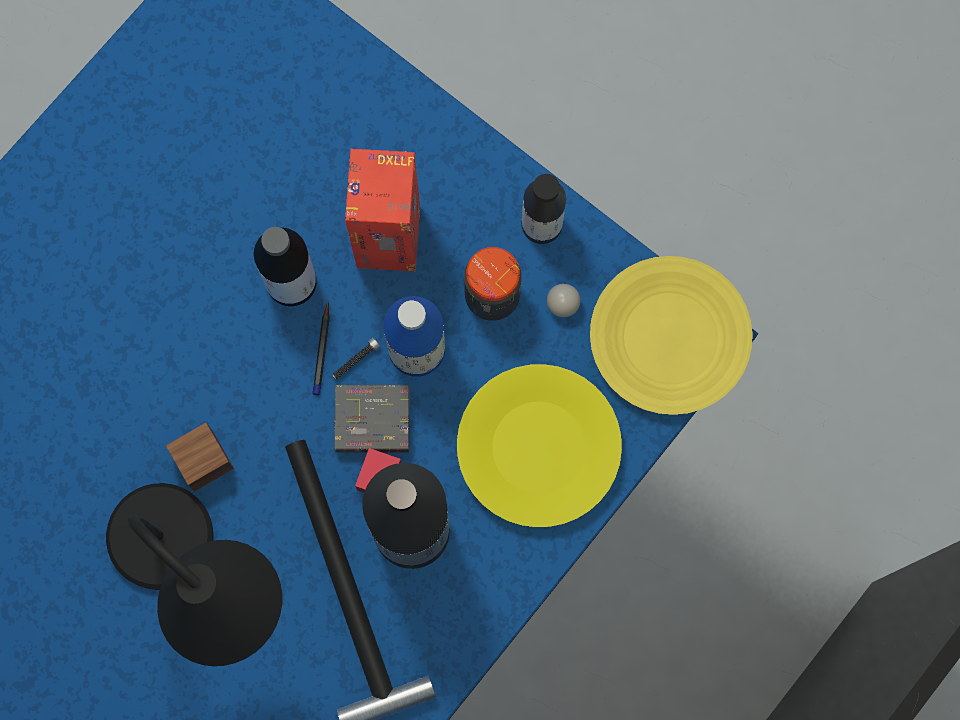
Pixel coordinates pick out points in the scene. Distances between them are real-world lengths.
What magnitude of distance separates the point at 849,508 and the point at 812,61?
0.75 metres

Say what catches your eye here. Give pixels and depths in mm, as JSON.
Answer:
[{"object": "plate", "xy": [539, 445], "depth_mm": 2294}, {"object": "hammer", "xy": [352, 603], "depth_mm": 2235}]

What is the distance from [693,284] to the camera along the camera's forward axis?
2.33m

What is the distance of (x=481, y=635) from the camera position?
225.3 cm

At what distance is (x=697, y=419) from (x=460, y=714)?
0.60 metres

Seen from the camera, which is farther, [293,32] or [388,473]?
[293,32]

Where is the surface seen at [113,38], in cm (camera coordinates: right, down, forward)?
(-44.8, -39.3, 240.1)

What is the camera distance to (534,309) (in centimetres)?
233.1

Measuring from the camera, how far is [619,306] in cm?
232.1

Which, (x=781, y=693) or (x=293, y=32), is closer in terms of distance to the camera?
(x=293, y=32)

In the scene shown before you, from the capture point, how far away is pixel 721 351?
2313mm

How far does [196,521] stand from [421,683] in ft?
1.05

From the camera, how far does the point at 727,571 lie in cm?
308.5

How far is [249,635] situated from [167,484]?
356 mm

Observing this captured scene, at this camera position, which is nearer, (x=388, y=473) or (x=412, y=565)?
(x=388, y=473)

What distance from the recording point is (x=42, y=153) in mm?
2371

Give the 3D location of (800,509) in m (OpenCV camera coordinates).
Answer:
(0.507, 0.236, 3.105)

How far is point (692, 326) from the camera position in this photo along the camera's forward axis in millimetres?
2323
